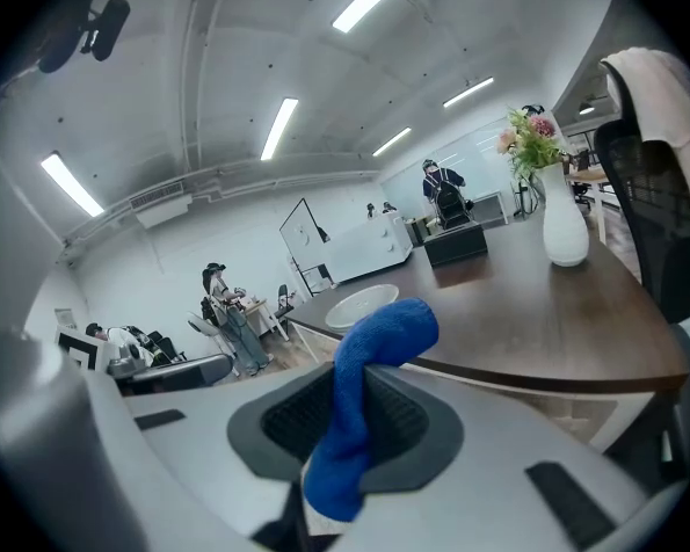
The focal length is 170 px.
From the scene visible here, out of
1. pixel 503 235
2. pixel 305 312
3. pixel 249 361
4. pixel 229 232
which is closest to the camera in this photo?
pixel 503 235

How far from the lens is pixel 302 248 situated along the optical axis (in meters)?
2.76

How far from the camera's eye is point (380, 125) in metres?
4.09

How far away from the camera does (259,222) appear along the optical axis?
3470 millimetres

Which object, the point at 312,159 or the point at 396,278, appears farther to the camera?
the point at 312,159

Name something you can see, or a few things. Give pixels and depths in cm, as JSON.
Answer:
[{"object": "plate", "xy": [362, 306], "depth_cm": 54.5}]

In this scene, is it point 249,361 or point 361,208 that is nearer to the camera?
point 249,361

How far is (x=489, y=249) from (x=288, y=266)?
11.894 feet

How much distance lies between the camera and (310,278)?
3563 millimetres

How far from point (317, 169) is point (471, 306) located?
4.79m

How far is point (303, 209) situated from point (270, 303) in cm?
204.6

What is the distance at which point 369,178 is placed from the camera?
224.08 inches

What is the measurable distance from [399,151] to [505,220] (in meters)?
3.65

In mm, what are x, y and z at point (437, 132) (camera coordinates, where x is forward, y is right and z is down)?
(3665, 2520, -3953)

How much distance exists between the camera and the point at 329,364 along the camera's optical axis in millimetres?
100

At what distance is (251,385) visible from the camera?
70 millimetres

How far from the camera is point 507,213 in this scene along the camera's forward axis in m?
3.16

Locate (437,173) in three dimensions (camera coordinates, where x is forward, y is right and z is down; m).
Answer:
(1.771, 1.102, -1.234)
